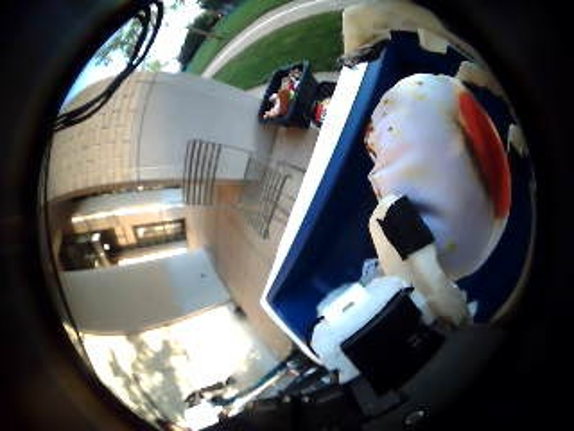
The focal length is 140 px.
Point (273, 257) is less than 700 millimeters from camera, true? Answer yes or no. no
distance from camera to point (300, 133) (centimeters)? around 112.3 centimeters
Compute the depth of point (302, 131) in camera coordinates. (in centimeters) around 111.1 centimeters
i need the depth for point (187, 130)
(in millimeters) around 763 millimeters
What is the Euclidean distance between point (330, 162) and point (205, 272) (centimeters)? around 405.7 centimeters
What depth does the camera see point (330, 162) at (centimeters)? around 10.0 centimeters
